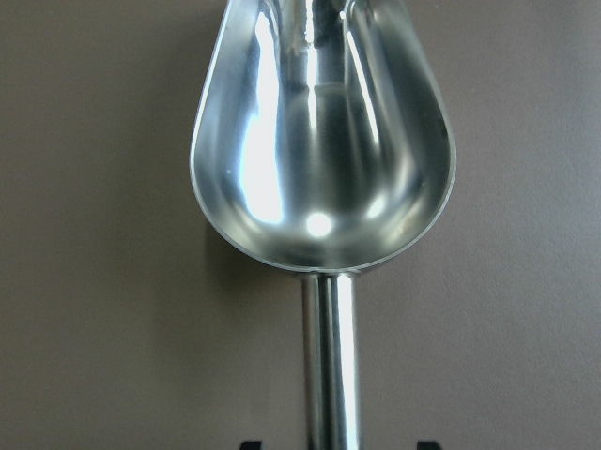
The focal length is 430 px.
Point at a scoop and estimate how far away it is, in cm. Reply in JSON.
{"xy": [322, 158], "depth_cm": 18.1}
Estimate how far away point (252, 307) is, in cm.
19.2
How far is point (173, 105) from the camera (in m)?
0.208
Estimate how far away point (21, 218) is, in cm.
20.1
